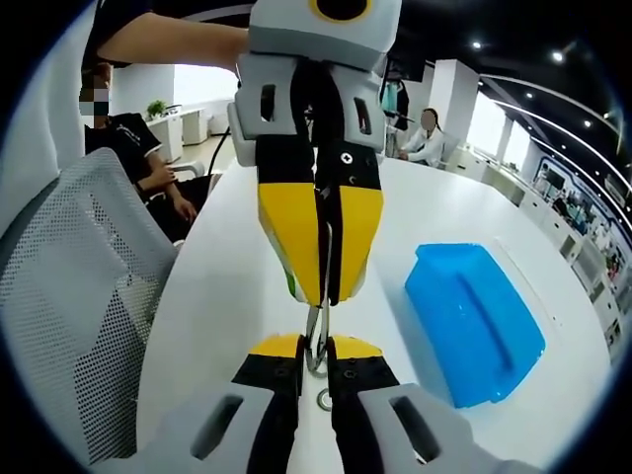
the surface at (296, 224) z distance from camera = 7.3 centimeters
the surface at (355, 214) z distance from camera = 8.0 centimeters
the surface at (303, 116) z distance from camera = 8.4 centimeters
